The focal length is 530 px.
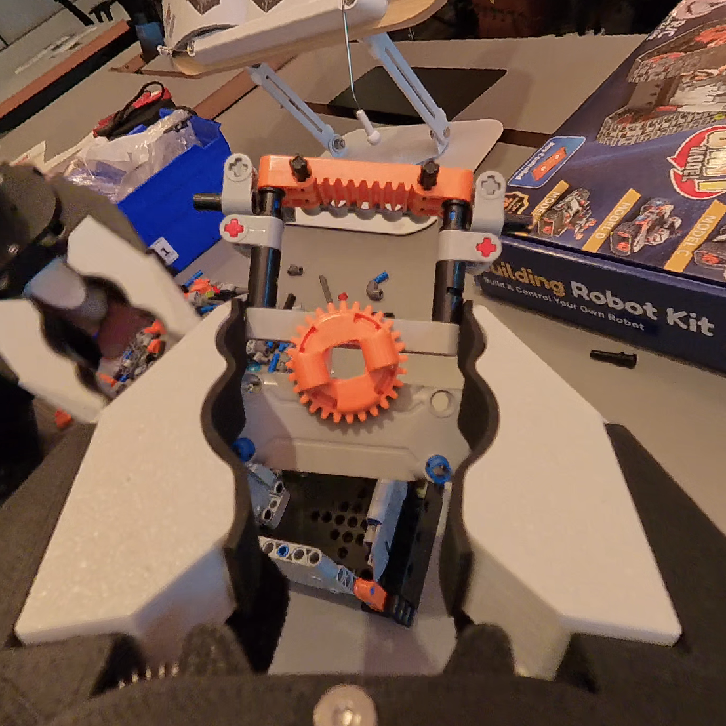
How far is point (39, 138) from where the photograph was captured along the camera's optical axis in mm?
1372

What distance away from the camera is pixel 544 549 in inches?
2.78

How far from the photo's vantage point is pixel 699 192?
0.273 metres

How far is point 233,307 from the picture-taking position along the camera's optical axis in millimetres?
123

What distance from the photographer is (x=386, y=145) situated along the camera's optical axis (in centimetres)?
56.4

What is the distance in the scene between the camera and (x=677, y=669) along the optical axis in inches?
2.32

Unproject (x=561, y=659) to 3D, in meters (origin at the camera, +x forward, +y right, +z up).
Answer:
(0.065, 0.024, -0.036)

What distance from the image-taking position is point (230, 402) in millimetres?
102

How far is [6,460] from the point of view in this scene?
1.521ft

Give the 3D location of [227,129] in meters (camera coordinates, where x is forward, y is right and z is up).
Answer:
(0.853, -0.225, 0.383)

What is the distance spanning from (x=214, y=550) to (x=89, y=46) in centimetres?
219.8

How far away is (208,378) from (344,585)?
0.168 meters

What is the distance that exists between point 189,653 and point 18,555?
28 mm

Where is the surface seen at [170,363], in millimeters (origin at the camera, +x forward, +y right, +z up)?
(104, -39, 0)

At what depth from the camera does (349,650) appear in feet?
0.861
